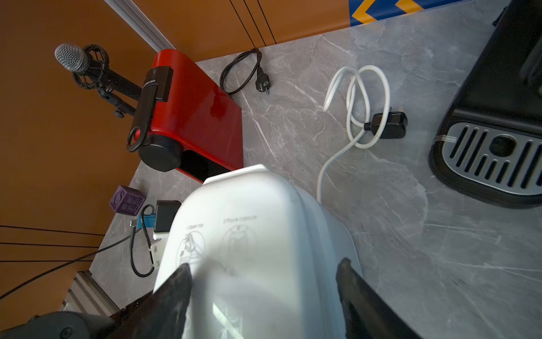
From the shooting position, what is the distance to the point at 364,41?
1.341 feet

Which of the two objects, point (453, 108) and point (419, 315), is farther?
point (453, 108)

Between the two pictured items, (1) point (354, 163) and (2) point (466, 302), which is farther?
(1) point (354, 163)

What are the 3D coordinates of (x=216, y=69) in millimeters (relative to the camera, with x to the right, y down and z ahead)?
(-161, -296, 632)

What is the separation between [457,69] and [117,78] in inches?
28.43

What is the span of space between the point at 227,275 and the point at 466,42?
1.580 ft

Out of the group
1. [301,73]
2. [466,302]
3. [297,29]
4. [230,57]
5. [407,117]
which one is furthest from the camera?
[230,57]

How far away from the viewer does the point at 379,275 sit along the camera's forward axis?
0.254m

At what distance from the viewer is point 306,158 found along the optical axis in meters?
0.364

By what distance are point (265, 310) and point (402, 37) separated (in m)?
0.494

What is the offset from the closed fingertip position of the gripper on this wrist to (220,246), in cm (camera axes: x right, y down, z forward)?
(-2.4, -1.1, 0.4)

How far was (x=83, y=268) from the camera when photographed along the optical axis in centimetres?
57.2

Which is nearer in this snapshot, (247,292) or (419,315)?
(247,292)

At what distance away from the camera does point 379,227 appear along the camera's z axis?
0.896ft

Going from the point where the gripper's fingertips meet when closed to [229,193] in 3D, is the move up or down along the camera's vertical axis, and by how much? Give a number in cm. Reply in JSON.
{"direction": "up", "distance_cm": 3.5}

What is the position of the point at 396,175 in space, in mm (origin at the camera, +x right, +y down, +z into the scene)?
(200, 14, 288)

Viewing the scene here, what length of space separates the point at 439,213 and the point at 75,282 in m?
0.873

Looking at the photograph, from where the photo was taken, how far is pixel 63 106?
49.6 centimetres

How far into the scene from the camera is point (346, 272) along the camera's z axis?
3.48 inches

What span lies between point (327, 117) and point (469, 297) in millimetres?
300

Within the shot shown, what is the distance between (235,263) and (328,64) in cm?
45.1

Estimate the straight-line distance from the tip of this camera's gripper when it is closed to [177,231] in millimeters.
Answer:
61

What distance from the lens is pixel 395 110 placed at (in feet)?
1.067

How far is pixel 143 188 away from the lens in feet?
1.868

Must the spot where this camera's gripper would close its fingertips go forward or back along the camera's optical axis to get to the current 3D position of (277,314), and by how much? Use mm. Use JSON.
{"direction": "back", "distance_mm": 17}

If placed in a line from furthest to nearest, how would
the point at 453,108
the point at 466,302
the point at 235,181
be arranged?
the point at 453,108, the point at 466,302, the point at 235,181

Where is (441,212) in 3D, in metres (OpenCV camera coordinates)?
(0.232, 0.058, 0.249)
